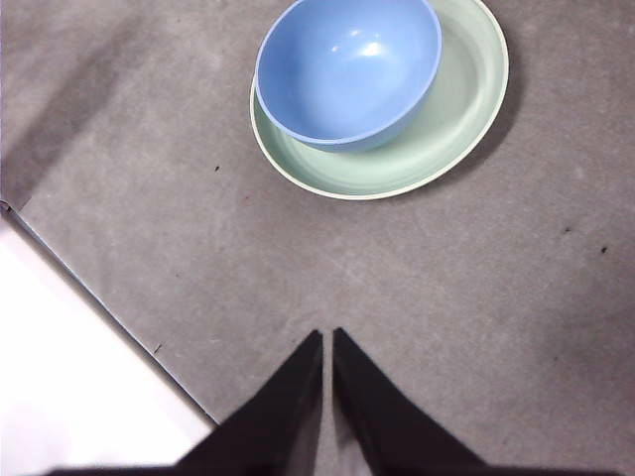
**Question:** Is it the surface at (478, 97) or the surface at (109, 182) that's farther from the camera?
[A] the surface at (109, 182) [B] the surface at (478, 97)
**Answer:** A

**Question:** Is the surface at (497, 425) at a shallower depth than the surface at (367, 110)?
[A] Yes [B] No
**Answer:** A

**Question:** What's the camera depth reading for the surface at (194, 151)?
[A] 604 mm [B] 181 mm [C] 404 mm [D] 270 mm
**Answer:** C

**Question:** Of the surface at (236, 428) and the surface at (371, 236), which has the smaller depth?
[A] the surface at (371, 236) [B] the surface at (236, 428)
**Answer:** B

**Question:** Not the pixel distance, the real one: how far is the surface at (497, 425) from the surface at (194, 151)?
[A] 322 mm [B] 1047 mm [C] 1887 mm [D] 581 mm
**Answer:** A

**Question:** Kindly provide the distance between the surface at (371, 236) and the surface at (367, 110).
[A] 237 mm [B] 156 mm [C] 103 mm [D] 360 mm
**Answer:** C

